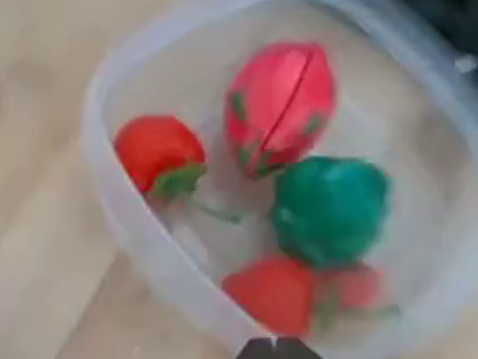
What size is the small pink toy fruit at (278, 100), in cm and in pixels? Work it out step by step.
Real size: about 4.9 cm
Edge pixels: (255, 54), (304, 152)
Apparent size = sqrt((304 - 255)^2 + (152 - 54)^2) = 110 px
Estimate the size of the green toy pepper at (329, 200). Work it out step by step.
Real size: about 4.7 cm
Edge pixels: (323, 268), (333, 157)
Apparent size = sqrt((333 - 323)^2 + (268 - 157)^2) = 111 px
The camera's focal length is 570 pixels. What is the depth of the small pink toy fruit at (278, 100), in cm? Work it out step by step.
Depth = focal length * real size / apparent size = 570 * 4.9 / 110 = 25.4 cm
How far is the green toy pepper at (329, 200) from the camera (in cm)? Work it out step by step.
Depth = focal length * real size / apparent size = 570 * 4.7 / 111 = 24.1 cm
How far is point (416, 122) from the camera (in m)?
0.32
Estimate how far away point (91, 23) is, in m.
0.30
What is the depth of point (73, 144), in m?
0.27
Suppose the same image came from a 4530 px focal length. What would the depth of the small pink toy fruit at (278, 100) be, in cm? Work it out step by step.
Depth = focal length * real size / apparent size = 4530 * 4.9 / 110 = 201.8 cm
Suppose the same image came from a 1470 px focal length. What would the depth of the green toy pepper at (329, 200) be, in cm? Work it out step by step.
Depth = focal length * real size / apparent size = 1470 * 4.7 / 111 = 62.2 cm
